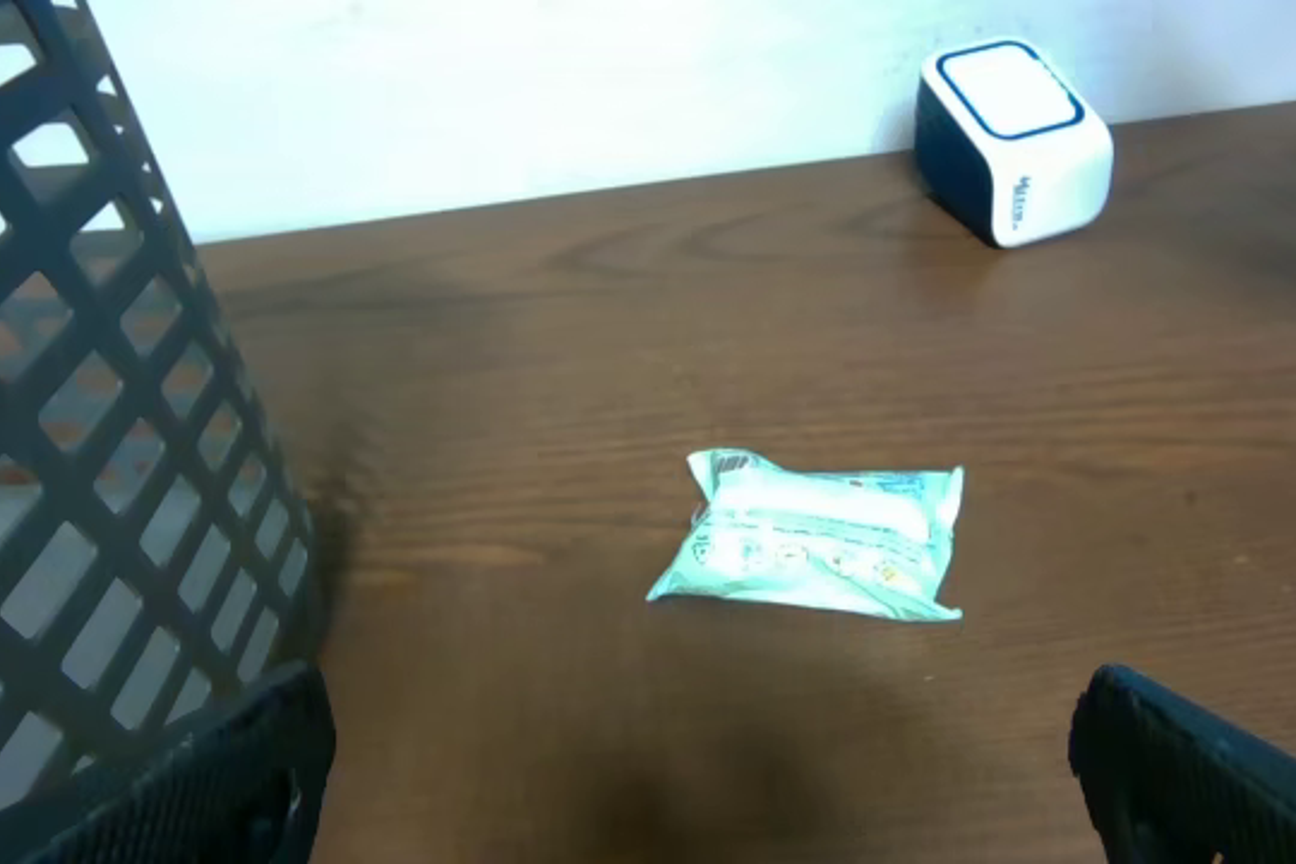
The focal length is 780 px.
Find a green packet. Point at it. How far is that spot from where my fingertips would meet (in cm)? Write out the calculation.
Where the fingertips would meet: pixel (692, 708), depth ~ 9.5 cm
Green packet: pixel (822, 541), depth ~ 31.9 cm
Forward = object depth - fingertip depth = 31.9 - 9.5 = 22.4 cm
Right of the fingertips ~ 5.1 cm
Down from the fingertips ~ 1.1 cm
Straight-line distance = sqrt(forward**2 + right**2 + down**2) = sqrt(22.4**2 + 5.1**2 + 1.1**2) = 23.0 cm
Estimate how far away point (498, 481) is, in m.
0.38
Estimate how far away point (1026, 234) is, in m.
0.48
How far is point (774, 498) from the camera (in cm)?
32.8
